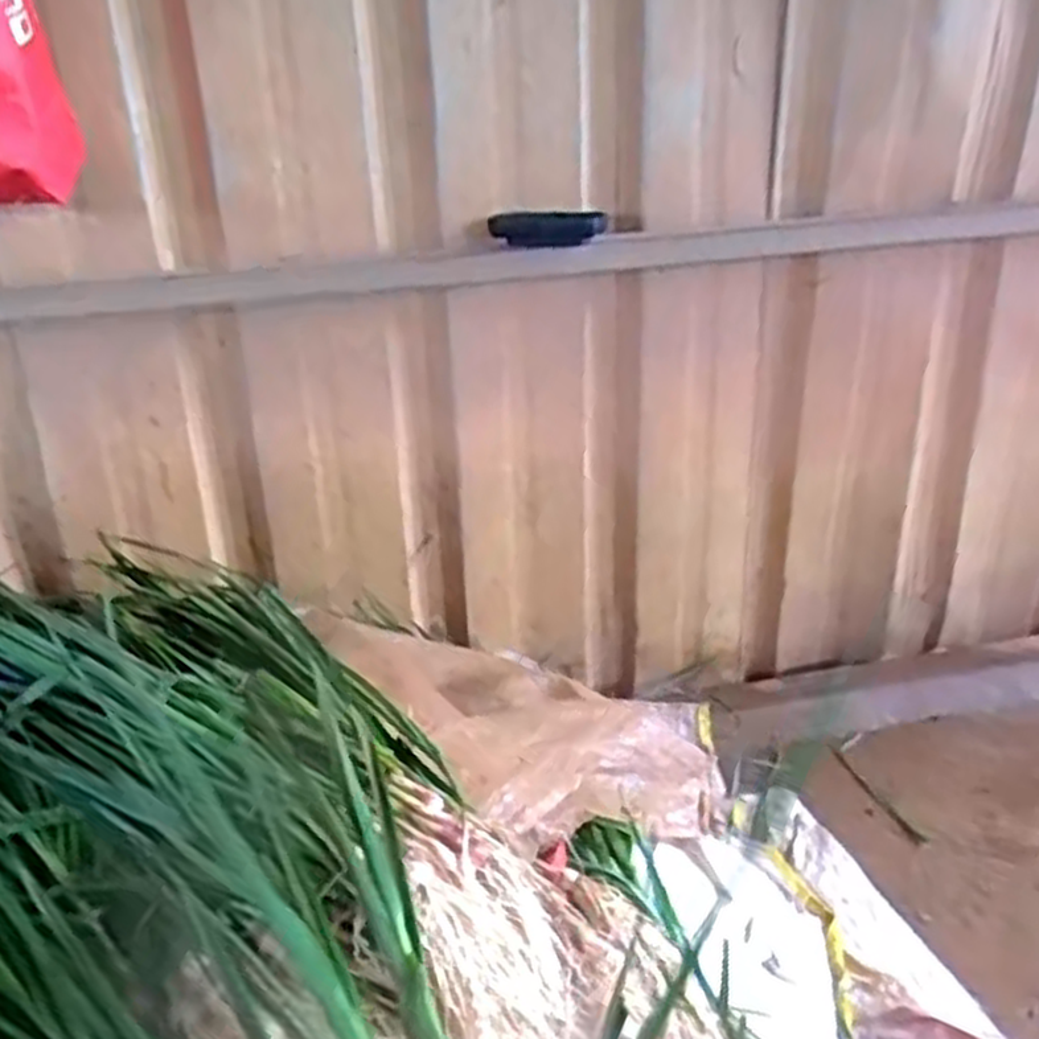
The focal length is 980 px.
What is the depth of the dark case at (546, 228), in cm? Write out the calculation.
Edge pixels: (487, 229), (607, 226)
True span ≈ 11.8 cm
Span in the image = √((607 − 487)² + (229 − 226)²) = 120 px
Depth = focal length × true span / span in the image = 980 × 11.8 / 120 = 96.4 cm
